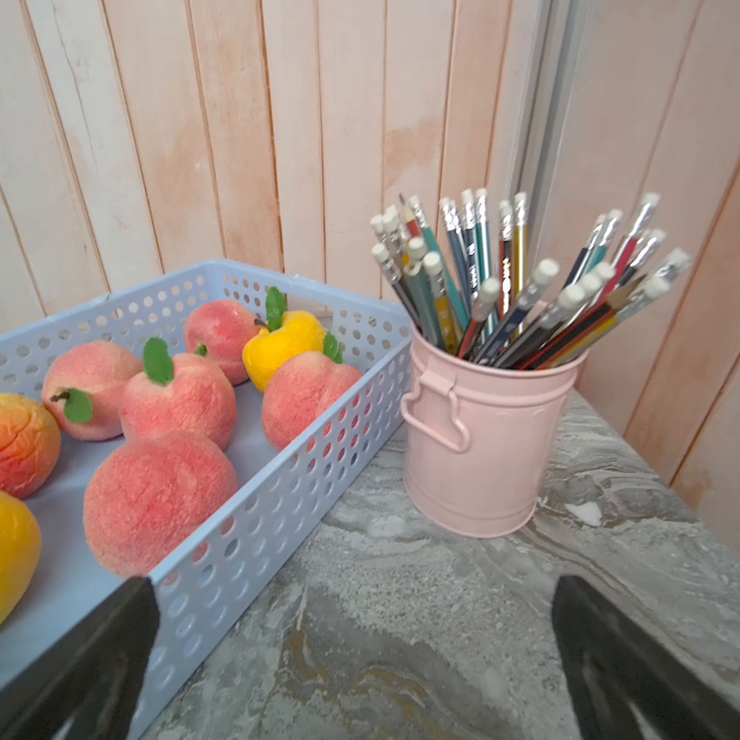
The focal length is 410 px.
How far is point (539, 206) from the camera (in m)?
0.439
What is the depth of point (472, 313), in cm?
16.6
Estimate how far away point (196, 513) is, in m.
0.212
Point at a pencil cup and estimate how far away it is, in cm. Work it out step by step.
Location: (480, 414)
Edge pixels: (408, 423), (550, 451)
Apparent size = sqrt((550 - 408)^2 + (451 - 423)^2) = 145 px
Real size: about 7.9 cm
Depth = focal length * real size / apparent size = 410 * 7.9 / 145 = 22.3 cm
